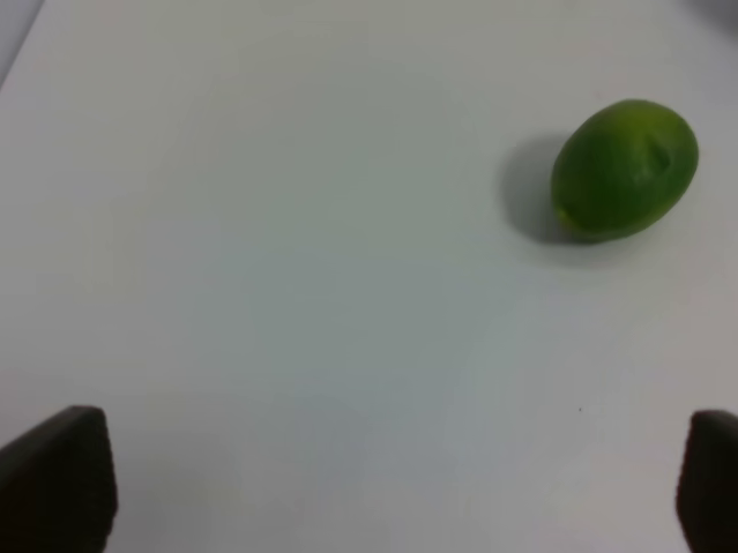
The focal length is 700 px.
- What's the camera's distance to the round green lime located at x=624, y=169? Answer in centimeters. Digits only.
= 35.8
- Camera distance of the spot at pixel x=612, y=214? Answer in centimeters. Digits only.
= 37.0
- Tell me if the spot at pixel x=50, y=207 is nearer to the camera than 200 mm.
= no
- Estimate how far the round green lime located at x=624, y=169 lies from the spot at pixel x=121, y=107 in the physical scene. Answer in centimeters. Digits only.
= 30.8
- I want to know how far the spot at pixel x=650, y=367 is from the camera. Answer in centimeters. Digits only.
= 37.5
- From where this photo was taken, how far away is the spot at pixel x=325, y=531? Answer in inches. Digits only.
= 13.0
